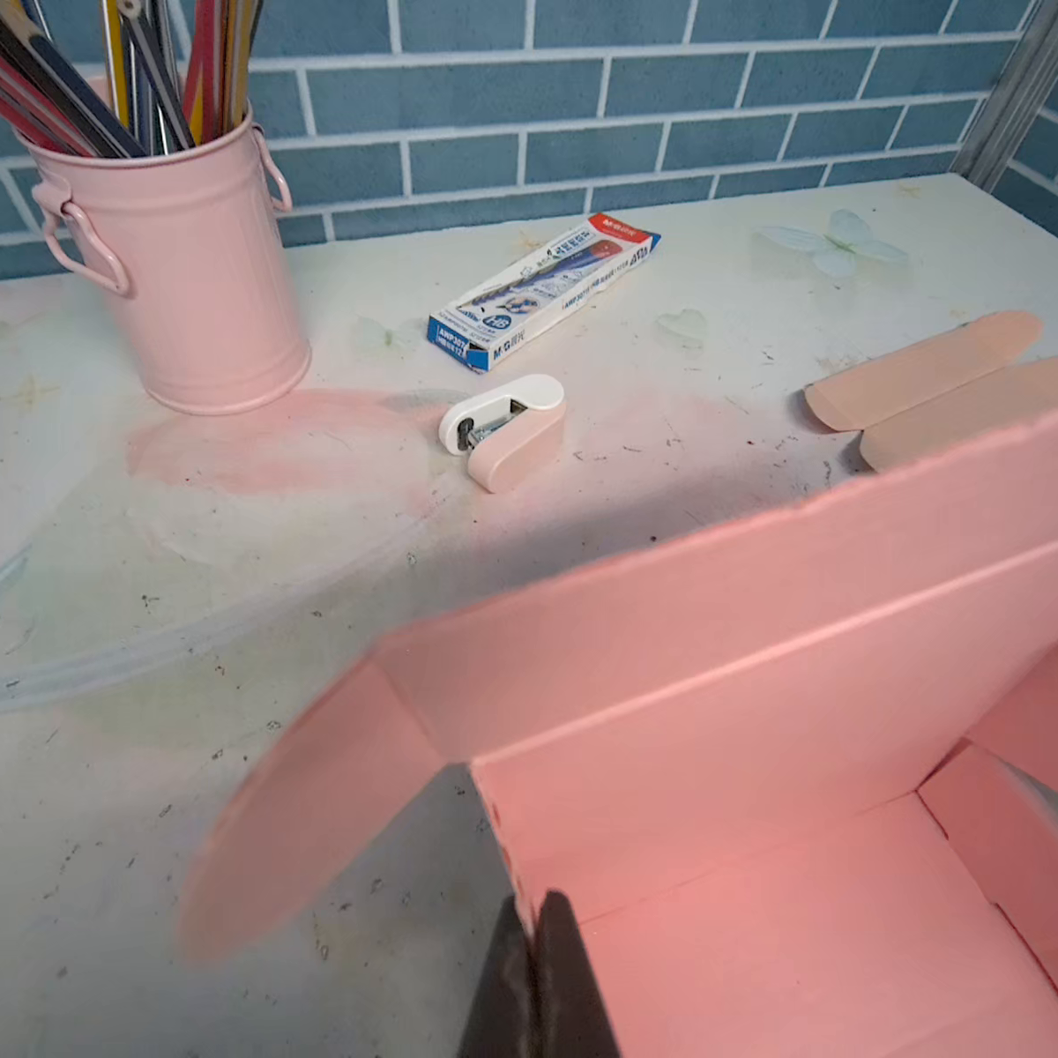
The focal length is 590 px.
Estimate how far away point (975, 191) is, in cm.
57.0
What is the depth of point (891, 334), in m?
0.418
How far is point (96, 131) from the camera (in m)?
0.227
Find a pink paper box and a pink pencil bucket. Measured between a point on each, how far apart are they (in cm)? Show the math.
Pink paper box: at (973, 570), depth ≈ 9.4 cm
Pink pencil bucket: at (175, 218), depth ≈ 25.4 cm
Gap across the image ≈ 26.4 cm
Depth gap = 25.4 − 9.4 = 16.0 cm
Straight-line distance = √(gap across the image² + depth gap²) = √(26.4² + 16.0²) = 30.9 cm
